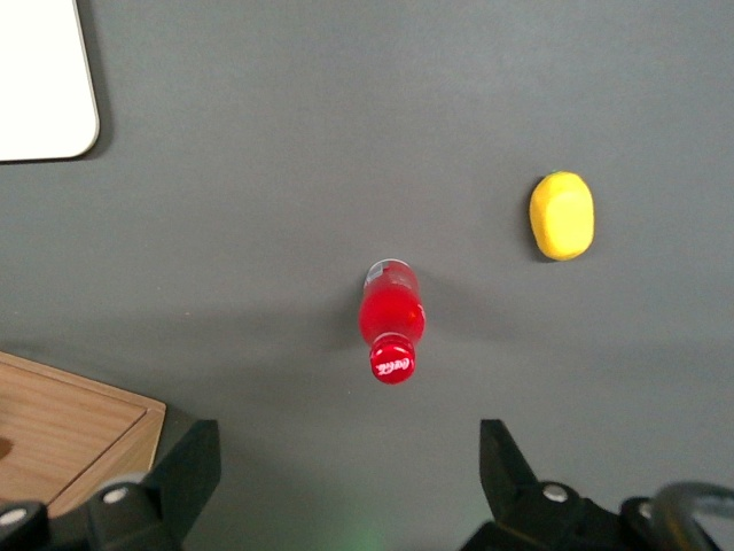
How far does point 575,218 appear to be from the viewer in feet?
1.283

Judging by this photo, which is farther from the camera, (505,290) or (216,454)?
(505,290)

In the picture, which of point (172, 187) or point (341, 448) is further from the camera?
point (341, 448)

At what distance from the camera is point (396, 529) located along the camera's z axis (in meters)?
0.519

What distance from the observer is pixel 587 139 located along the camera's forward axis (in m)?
0.411

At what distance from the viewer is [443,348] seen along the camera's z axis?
464mm

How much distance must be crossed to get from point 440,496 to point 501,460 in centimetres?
45.2

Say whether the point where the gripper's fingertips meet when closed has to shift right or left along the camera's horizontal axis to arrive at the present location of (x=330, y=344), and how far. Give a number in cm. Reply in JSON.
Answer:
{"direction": "left", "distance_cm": 3.4}

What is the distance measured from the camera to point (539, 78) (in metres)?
0.399

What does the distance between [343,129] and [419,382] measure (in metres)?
0.270

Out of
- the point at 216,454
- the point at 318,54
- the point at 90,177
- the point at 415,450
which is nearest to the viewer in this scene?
the point at 216,454

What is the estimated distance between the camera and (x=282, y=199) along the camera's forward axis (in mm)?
430

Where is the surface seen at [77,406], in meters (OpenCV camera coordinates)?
(-0.294, 0.131, 0.436)

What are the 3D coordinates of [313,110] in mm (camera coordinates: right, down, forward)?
(-55, -153, 410)

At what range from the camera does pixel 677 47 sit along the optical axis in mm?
391

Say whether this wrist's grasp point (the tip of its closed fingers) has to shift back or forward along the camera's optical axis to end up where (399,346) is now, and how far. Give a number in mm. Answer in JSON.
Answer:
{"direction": "forward", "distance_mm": 121}

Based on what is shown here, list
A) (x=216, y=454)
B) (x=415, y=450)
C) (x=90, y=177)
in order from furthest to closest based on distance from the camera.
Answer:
(x=415, y=450) > (x=90, y=177) > (x=216, y=454)

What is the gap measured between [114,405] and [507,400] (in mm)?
414

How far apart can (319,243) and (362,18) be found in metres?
0.208

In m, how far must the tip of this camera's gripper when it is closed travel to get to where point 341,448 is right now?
0.368

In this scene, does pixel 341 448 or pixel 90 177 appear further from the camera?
pixel 341 448

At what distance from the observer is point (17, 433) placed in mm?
385

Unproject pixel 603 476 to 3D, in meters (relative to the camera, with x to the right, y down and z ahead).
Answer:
(0.263, 0.228, 0.497)

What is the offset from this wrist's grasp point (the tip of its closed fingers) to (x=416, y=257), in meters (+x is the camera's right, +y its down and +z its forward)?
(0.054, -0.071, 0.286)

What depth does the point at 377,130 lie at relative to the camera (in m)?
0.413

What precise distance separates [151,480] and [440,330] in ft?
1.225

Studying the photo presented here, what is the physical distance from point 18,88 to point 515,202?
0.479 m
